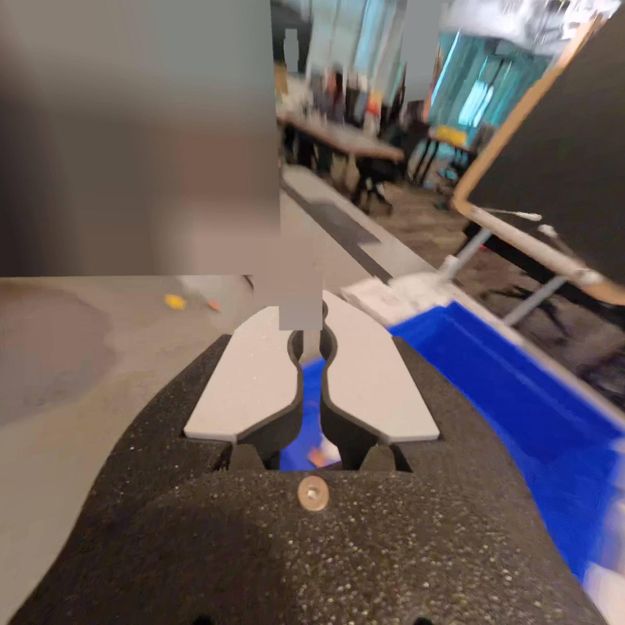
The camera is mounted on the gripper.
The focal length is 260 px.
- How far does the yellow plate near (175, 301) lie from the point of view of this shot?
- It's 0.374 metres away.
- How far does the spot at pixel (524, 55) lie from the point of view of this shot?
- It's 4.535 metres away.
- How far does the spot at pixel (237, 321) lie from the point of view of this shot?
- It's 0.379 metres away.
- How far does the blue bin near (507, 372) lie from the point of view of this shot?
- It's 0.321 metres away.
